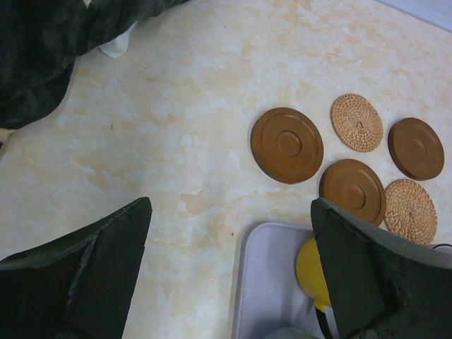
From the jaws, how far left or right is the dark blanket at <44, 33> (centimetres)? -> left 14.5 cm
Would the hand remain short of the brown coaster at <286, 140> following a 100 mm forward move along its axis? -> yes
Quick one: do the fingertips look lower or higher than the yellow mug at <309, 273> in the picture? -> higher
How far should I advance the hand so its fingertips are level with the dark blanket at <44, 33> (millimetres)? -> approximately 133 mm
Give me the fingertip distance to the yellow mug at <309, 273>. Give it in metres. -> approximately 0.210 m
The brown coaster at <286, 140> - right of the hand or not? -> yes
